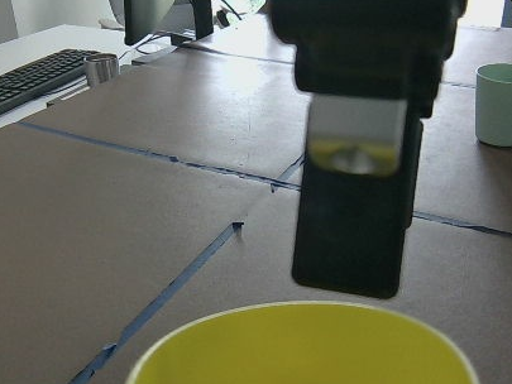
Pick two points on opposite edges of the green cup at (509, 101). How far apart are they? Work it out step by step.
Physical size: about 10.1 cm
Endpoints: (507, 145), (511, 64)
Size in pixels = sqrt((511 - 507)^2 + (145 - 64)^2) = 81 px
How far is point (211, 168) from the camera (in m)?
0.666
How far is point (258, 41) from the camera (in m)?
1.151
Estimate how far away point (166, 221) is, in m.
0.567
